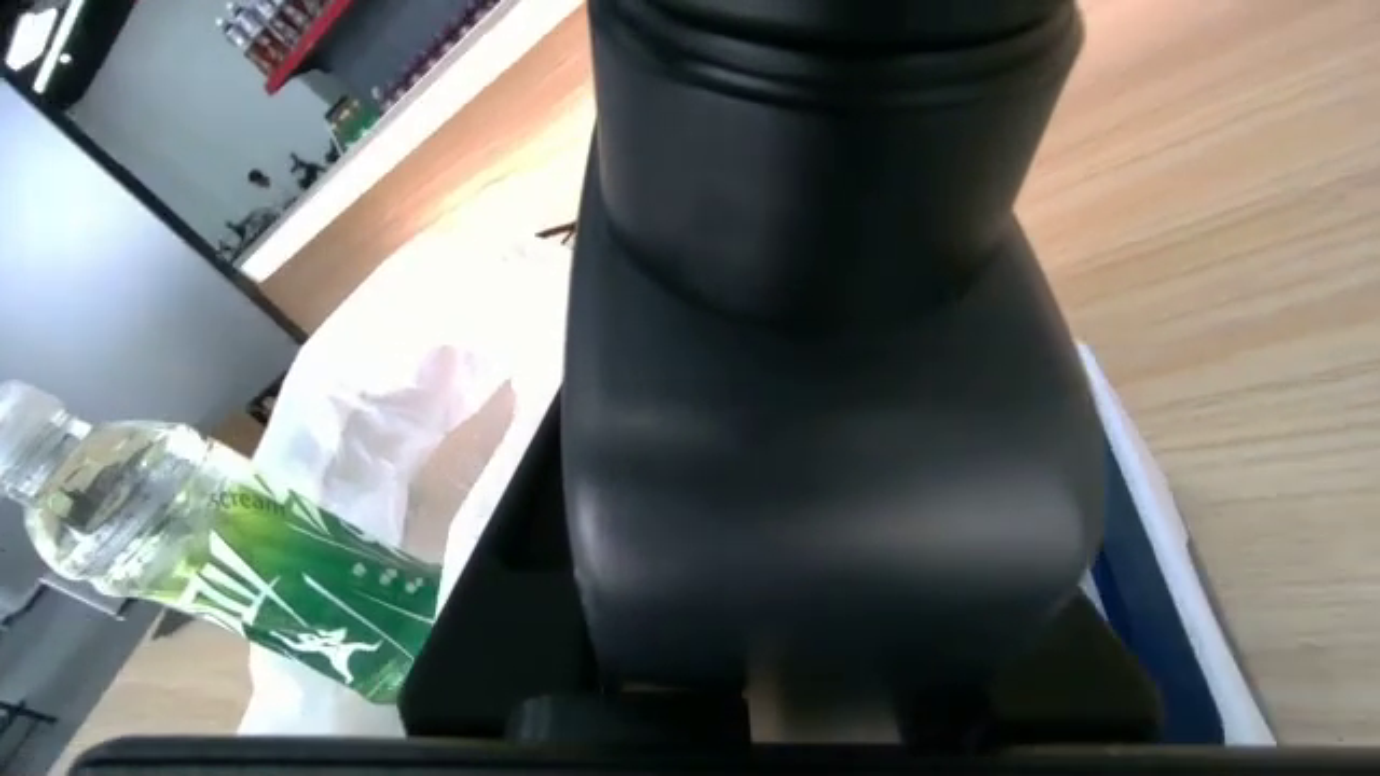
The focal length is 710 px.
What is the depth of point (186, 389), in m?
0.653
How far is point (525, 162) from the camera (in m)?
0.551
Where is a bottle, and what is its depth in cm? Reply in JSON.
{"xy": [160, 524], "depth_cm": 25.3}
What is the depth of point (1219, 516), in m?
0.191
